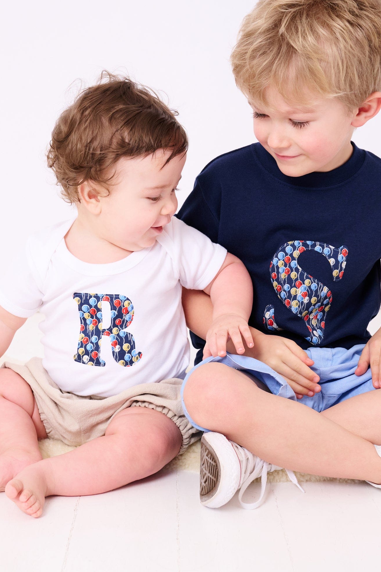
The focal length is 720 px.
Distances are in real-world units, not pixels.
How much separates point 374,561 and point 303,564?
0.09m

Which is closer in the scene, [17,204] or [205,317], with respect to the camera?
[205,317]

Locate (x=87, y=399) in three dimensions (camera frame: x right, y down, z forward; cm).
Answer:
(-18, 19, 125)

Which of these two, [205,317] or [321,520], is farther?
[205,317]

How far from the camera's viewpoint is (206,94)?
201 cm

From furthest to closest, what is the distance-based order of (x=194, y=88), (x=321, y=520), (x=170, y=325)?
(x=194, y=88) > (x=170, y=325) > (x=321, y=520)

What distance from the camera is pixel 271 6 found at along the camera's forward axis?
1104 mm

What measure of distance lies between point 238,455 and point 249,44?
24.8 inches

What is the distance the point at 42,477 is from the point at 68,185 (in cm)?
46

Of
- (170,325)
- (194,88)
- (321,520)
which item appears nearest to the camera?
(321,520)

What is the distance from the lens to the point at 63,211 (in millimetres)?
2126

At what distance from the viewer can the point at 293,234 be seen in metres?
1.26

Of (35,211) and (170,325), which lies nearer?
(170,325)

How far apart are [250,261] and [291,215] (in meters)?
0.12

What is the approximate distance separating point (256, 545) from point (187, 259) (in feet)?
1.61

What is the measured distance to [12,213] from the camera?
6.95 ft

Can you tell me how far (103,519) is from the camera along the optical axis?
1.05 meters

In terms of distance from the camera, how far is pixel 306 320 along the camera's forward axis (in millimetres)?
1281

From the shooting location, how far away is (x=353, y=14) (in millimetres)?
1083

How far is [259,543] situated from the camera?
1.00 m

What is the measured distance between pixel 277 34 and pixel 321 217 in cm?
33

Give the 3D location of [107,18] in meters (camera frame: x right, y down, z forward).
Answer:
(-0.23, -0.74, 1.96)

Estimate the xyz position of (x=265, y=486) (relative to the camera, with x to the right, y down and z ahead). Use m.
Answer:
(0.11, 0.31, 1.12)
